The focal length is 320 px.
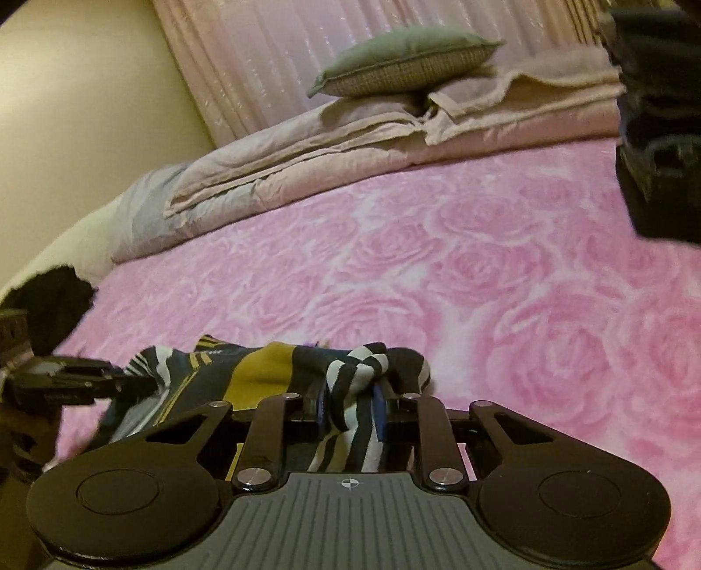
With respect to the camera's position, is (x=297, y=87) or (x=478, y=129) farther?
(x=297, y=87)

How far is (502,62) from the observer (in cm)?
44.9

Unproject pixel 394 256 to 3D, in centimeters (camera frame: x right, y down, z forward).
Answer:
(5.8, -5.4, 36.5)

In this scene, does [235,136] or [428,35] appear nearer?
[428,35]

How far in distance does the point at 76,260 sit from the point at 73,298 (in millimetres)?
320

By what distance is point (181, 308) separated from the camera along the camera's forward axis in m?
0.49

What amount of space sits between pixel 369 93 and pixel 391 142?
0.473 feet

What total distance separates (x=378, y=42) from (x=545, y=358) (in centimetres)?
68.2

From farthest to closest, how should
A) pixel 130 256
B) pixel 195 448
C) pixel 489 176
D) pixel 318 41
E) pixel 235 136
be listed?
pixel 235 136 → pixel 318 41 → pixel 130 256 → pixel 489 176 → pixel 195 448

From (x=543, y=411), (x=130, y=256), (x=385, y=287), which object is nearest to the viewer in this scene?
(x=543, y=411)

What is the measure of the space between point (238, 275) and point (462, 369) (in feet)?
1.29

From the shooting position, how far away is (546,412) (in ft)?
0.51

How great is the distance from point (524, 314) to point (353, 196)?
17.62 inches

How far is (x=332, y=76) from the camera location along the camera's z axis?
0.59 meters

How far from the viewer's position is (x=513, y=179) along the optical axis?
41.9 centimetres

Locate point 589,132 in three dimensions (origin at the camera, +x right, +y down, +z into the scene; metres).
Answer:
(0.505, -0.353, 0.457)

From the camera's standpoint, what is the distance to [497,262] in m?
0.29

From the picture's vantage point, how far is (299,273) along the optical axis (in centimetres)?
42.4

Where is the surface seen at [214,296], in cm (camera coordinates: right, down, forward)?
(-19.6, -1.2, 47.6)

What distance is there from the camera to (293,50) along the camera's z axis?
4.834ft

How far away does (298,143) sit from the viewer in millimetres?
677

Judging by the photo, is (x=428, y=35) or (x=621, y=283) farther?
(x=428, y=35)

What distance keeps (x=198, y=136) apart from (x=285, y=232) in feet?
6.35
